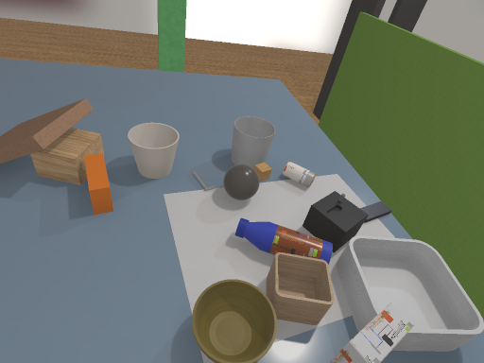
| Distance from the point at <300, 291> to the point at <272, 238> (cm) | 8.3 |
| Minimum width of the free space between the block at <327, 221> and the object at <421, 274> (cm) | 1.2 |
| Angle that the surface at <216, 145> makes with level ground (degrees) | 0 |
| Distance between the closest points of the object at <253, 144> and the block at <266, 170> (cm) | 0.7 |
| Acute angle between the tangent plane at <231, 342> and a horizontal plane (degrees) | 0 |
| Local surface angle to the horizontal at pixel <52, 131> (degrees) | 60 |
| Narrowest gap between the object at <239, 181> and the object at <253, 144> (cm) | 4.8 |
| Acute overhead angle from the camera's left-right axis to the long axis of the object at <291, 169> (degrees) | 32 |
